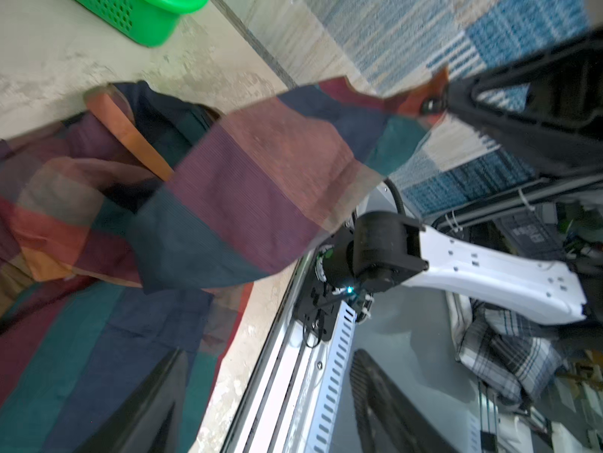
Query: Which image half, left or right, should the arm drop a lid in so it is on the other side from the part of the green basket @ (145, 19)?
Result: Right
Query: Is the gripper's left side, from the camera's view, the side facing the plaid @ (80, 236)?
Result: Yes
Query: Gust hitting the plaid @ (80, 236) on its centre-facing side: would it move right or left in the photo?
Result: Left
